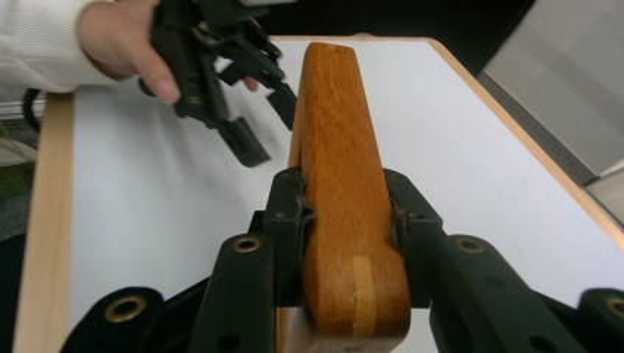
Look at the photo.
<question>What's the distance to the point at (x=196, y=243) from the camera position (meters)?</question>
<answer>0.246</answer>
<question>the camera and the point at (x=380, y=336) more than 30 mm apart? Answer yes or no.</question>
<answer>Yes.</answer>
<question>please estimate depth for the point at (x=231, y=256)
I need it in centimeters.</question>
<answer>6.9</answer>
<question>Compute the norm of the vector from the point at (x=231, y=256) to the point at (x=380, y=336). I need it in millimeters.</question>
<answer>37</answer>
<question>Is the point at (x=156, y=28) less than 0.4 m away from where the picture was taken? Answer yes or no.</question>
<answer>Yes.</answer>
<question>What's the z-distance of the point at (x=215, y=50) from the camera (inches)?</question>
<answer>9.3</answer>
